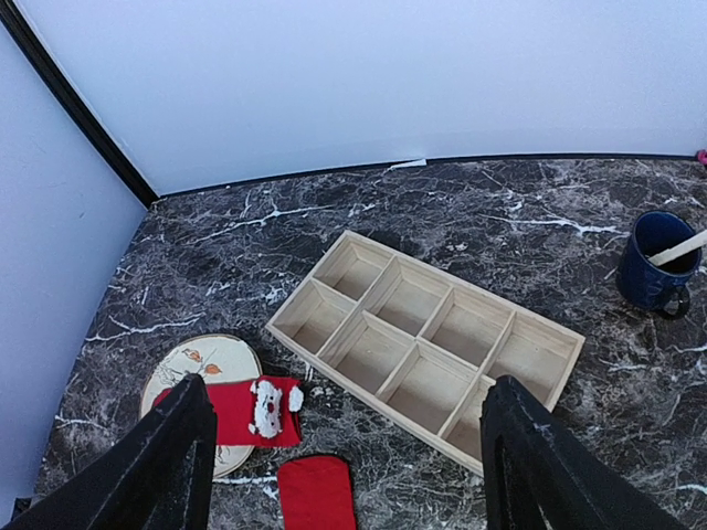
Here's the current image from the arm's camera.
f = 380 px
<question>If the robot picked up the dark blue mug, would it need to carry it left or right to reach the red sock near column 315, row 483?</question>
<answer>left</answer>
<question>Horizontally in the frame, is the round beige plate near column 222, row 358 to the right or left of the hand?</question>
<answer>left</answer>
<question>The dark blue mug stays put while the round beige plate near column 222, row 358 is moved to it. Is that move closer to the camera or farther from the camera?</question>
<answer>closer</answer>
